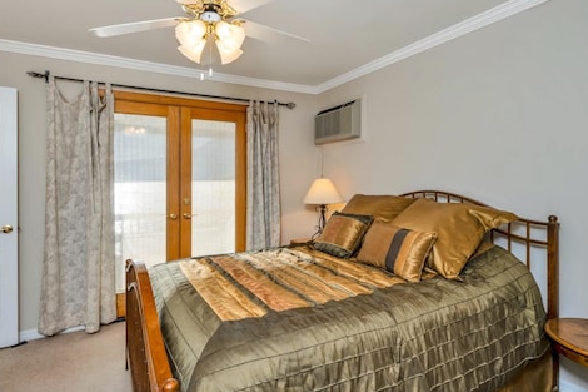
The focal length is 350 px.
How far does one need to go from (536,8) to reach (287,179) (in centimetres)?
278

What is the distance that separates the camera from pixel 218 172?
3.90 metres

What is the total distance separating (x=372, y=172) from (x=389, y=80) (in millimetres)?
904

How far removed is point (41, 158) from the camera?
3060 millimetres

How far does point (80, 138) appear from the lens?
10.2ft

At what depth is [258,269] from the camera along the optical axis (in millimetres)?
2199

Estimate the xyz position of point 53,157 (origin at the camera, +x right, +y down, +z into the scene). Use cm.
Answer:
(-211, -34, 301)

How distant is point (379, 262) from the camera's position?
7.38ft

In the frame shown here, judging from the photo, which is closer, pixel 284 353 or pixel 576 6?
pixel 284 353

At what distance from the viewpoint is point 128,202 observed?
3.42 m

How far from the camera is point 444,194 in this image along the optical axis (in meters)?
2.86

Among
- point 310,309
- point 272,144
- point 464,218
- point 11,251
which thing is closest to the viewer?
point 310,309

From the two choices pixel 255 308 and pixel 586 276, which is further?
pixel 586 276

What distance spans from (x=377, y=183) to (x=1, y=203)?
3.33m

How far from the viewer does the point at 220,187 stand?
3925 mm

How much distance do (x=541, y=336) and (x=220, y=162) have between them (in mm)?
3136

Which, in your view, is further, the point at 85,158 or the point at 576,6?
the point at 85,158

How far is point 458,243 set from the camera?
215 centimetres

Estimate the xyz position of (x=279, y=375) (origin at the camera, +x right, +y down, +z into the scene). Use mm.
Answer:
(-51, 611, 1207)

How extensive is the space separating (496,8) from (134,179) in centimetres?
334

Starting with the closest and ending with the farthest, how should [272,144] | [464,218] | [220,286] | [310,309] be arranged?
[310,309] < [220,286] < [464,218] < [272,144]

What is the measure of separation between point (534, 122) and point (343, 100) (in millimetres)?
2059

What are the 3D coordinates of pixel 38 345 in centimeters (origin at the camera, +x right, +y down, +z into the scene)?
(-216, 126, 292)
